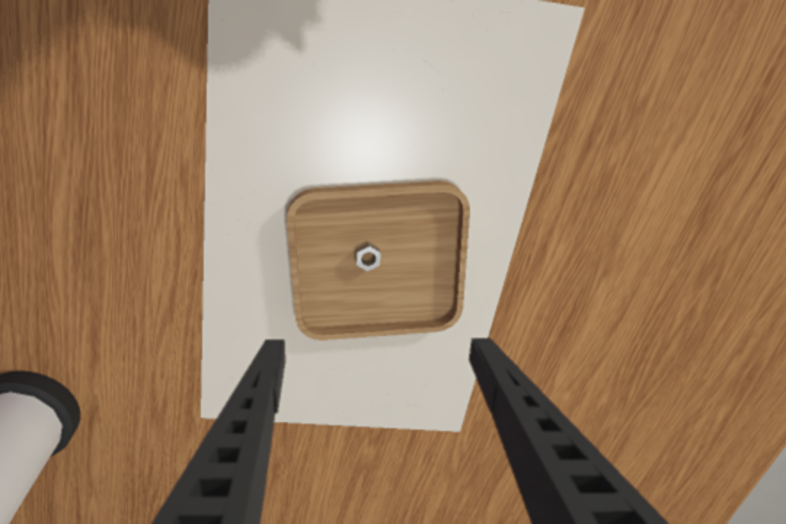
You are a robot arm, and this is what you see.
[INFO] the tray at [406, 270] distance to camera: 417 millimeters
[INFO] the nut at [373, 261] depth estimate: 406 millimeters
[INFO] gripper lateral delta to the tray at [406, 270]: 52 millimeters to the right
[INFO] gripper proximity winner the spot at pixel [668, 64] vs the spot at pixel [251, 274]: The spot at pixel [251, 274]
